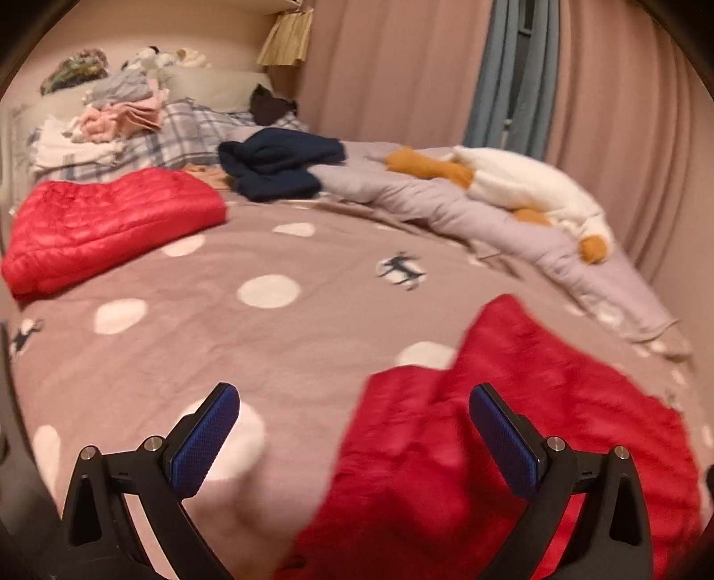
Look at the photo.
What distance is point x=286, y=281 from the camera at, in cm? Answer in JSON.
=> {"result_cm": 31.9}
Distance to point x=221, y=101 exceeds distance to the white goose plush at x=527, y=187 by how much, in cm? Answer in JSON.
=> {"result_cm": 29.6}
At which pixel can you see a lilac duvet, and how far away, in cm? Answer in JSON.
=> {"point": [446, 209], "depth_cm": 49.9}
Where in the image can you see a navy garment? Answer in JSON.
=> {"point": [277, 169]}
